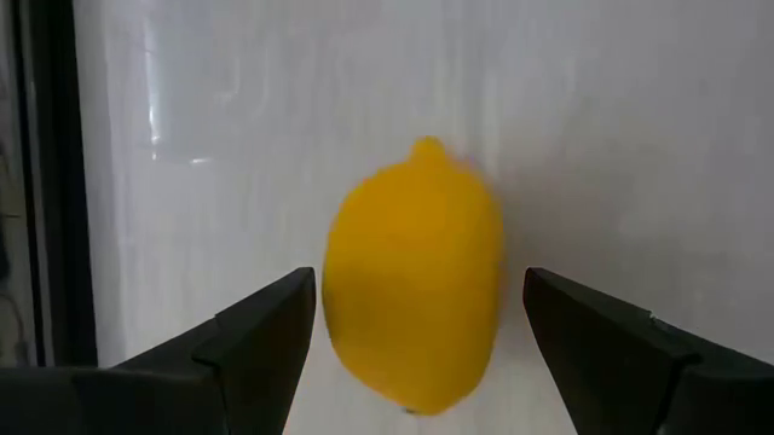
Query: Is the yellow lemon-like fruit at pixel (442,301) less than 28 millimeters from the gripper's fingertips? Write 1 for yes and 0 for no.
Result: 1
